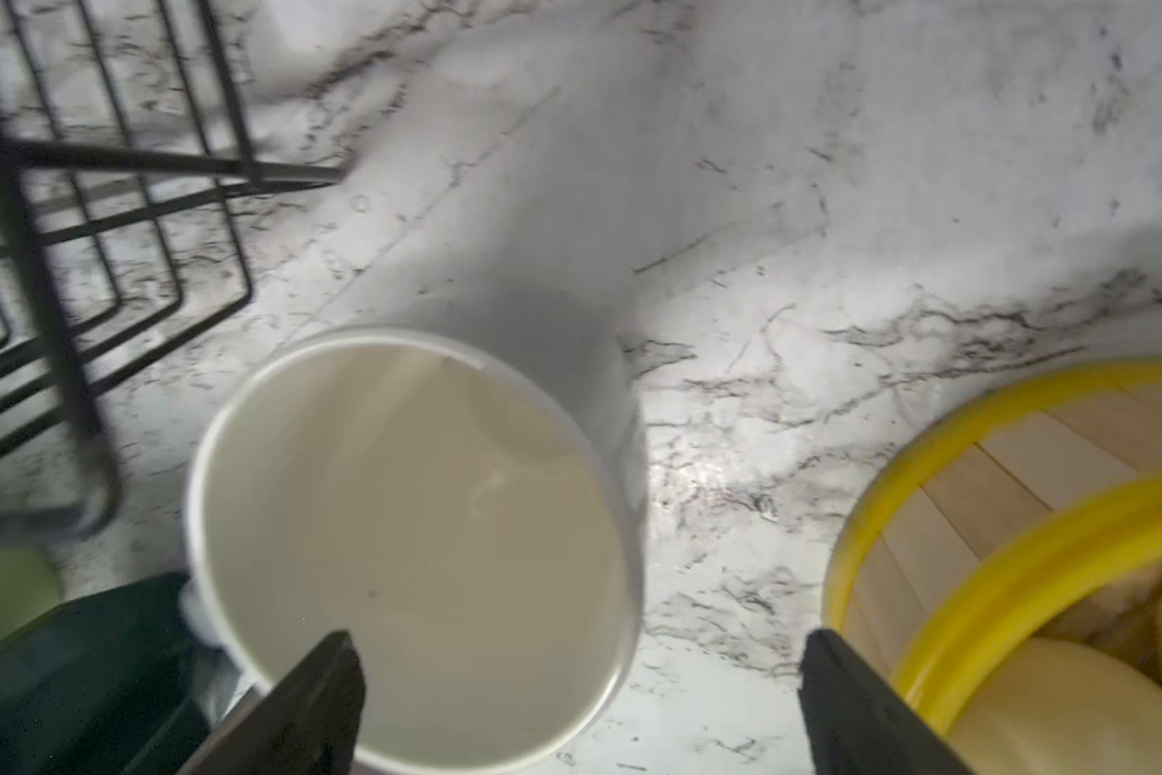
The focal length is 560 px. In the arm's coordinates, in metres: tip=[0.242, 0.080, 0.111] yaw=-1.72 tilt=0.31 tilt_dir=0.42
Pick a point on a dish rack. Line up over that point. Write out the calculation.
Dish rack: at (22, 269)
Spot straight below the gripper: (588, 651)
Offset right in the picture ≈ -0.067 m
Offset up in the picture ≈ 0.064 m
Picture right, in the arm's axes = (cos(yaw), sin(yaw)) = (cos(-1.72), sin(-1.72)) = (-0.149, -0.989)
Picture up, in the arm's axes = (-sin(yaw), cos(yaw)) = (0.989, -0.149)
Move = offset right × picture right + offset up × picture up = -0.067 × (-0.149, -0.989) + 0.064 × (0.989, -0.149) = (0.073, 0.057) m
Target = tip + move = (0.242, 0.080) + (0.073, 0.057) = (0.315, 0.137) m
Length of the move = √(0.073² + 0.057²) = 0.093 m
Lined up before the move (within 0.02 m)? 0.093 ≥ 0.02, so no
